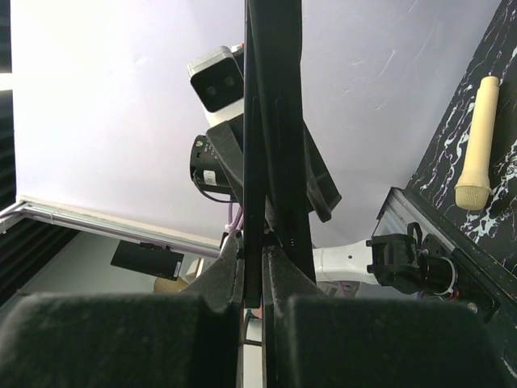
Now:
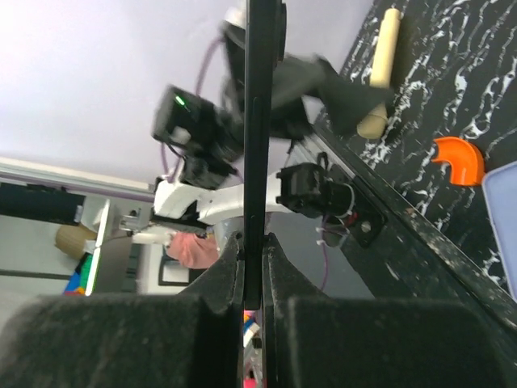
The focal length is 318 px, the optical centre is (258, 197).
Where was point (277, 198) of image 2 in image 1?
[368, 267]
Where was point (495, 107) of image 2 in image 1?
out of view
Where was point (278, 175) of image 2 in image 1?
[368, 243]
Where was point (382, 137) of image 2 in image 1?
[486, 209]
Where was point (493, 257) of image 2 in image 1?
out of view
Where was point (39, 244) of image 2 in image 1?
[141, 291]
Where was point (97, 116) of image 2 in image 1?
hidden
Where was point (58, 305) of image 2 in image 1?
on the gripper
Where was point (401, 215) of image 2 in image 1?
[516, 299]
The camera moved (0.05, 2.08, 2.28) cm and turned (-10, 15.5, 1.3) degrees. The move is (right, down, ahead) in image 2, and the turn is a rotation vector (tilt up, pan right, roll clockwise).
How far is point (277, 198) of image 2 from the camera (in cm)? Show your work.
Match in image 1: (368, 267)
Lens distortion: small
Without the rotation = (368, 267) rotated by (10, -15.5, -1.3) degrees = (277, 207)
Parallax in y = 207 − 198 = 9 px, too small to triangulate
Depth by eye ≈ 54.5 cm
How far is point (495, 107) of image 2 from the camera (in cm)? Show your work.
Match in image 1: out of view, so can't triangulate
Depth by eye ≈ 38.5 cm
